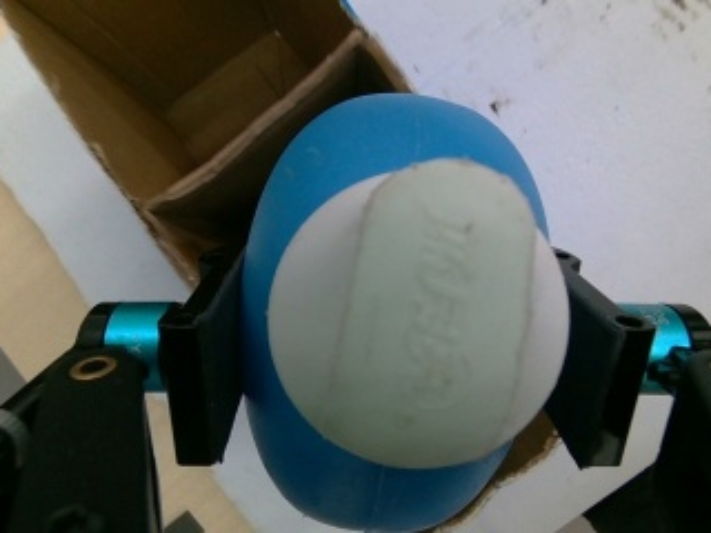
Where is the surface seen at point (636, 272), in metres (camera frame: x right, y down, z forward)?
(0.187, 0.004, 0.326)

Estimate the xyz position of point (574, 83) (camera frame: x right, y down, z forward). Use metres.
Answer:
(0.144, -0.121, 0.322)

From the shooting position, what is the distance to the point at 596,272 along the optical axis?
0.326 meters

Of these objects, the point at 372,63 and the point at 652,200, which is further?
the point at 652,200

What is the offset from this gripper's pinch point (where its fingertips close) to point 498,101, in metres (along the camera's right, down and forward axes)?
(0.089, -0.117, 0.209)

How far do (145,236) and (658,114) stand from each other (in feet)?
1.167

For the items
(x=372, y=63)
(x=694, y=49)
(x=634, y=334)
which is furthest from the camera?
(x=694, y=49)

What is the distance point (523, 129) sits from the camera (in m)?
0.323

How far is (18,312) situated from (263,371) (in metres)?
0.341

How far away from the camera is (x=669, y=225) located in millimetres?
325

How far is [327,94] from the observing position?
17.8cm

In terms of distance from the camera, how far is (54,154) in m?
0.332

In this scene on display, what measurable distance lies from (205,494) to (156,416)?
66mm

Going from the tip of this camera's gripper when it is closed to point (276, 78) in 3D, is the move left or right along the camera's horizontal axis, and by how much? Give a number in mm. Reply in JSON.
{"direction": "left", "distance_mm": 59}

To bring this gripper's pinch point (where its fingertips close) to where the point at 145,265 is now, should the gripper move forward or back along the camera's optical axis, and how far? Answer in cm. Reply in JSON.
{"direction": "forward", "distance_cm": 21.9}

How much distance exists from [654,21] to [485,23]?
0.110 m

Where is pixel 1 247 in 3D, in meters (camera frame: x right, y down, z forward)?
(-0.256, -0.014, 0.338)

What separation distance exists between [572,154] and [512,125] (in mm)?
44

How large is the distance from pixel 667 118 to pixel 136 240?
1.206 ft

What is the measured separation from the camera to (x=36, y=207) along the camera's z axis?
1.094 ft

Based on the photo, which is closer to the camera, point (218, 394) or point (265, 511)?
point (218, 394)

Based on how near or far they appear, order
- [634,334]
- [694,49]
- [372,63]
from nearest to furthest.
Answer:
[634,334], [372,63], [694,49]

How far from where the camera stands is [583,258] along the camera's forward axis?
32.5 centimetres

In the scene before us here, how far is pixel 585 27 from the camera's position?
0.321 m

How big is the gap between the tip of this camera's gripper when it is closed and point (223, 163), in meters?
0.081

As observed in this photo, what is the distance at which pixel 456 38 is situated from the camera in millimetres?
321

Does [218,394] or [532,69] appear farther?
[532,69]
